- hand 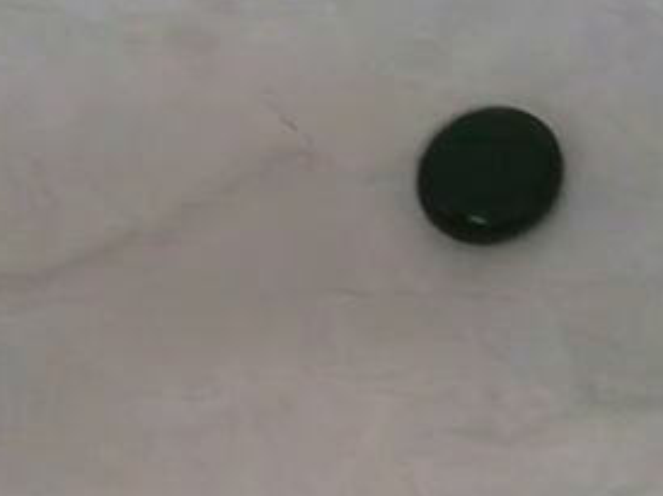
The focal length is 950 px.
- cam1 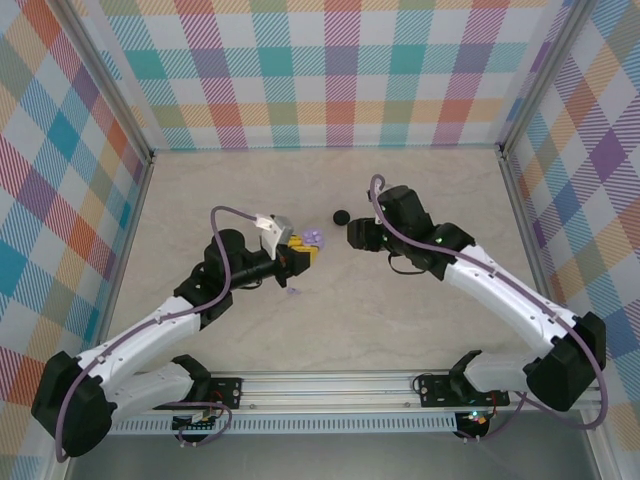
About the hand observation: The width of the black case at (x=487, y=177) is 47 mm.
